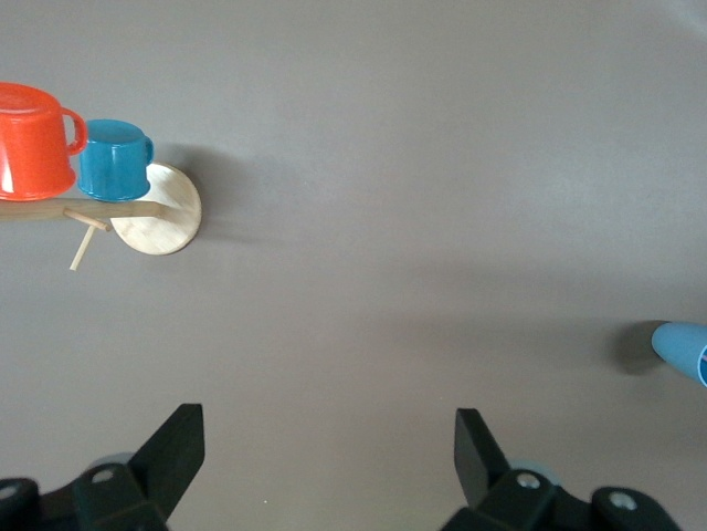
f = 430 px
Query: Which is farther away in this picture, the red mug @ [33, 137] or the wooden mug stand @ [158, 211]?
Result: the wooden mug stand
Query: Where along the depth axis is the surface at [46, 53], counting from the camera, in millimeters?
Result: 590 mm
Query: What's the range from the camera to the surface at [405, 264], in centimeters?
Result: 62.2 cm
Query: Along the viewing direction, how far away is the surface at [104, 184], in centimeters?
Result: 46.4 cm
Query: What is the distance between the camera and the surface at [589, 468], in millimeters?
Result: 660 mm
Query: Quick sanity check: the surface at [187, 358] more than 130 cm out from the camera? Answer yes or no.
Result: no
